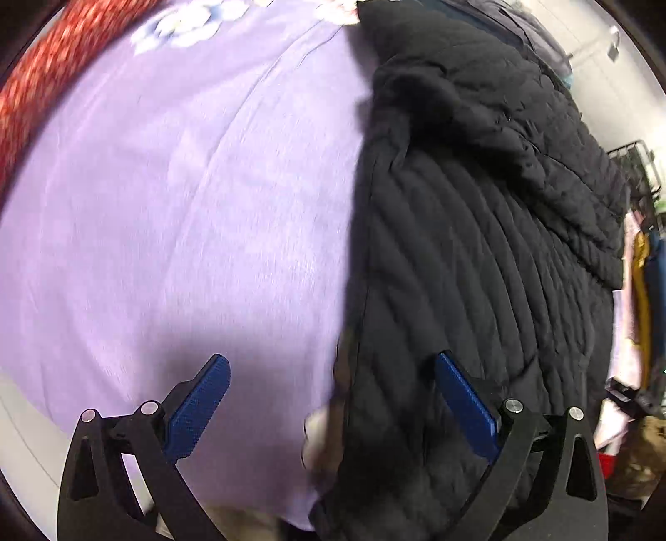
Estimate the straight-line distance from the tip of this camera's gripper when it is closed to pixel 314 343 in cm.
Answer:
2.9

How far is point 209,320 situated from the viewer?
142 millimetres

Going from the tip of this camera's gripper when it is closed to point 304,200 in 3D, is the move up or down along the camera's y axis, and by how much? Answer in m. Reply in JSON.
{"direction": "up", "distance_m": 0.087}

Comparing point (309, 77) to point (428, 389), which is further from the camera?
point (309, 77)

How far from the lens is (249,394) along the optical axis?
0.143m

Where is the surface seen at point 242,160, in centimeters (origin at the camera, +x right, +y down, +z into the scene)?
(-6.2, -8.2, 15.7)

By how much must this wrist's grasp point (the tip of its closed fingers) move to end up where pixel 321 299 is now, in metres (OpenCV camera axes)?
(-0.007, -0.021, 0.030)

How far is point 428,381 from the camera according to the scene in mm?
114

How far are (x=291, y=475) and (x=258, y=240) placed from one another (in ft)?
0.546

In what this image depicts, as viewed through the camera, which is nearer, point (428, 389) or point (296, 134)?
point (428, 389)

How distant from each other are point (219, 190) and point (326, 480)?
0.721ft

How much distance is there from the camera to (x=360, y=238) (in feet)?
0.559

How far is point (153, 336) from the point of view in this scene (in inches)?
5.08

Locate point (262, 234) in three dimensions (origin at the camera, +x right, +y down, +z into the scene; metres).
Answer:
(-0.045, -0.027, 0.156)

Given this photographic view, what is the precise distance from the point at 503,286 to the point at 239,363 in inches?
6.92

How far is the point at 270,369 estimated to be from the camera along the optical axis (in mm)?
148

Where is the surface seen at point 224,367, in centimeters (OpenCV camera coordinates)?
(-5.0, 4.1, 10.5)

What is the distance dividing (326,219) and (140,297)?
0.441 ft

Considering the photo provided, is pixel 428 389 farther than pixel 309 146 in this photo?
No

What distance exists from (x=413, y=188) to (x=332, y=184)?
5.6cm

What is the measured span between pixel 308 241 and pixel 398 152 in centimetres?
8.7

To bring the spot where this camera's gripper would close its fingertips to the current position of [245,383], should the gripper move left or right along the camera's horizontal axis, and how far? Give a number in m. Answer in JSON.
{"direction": "left", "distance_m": 0.054}

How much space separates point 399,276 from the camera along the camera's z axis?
130mm

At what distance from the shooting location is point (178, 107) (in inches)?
5.78

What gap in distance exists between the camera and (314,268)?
0.162 m
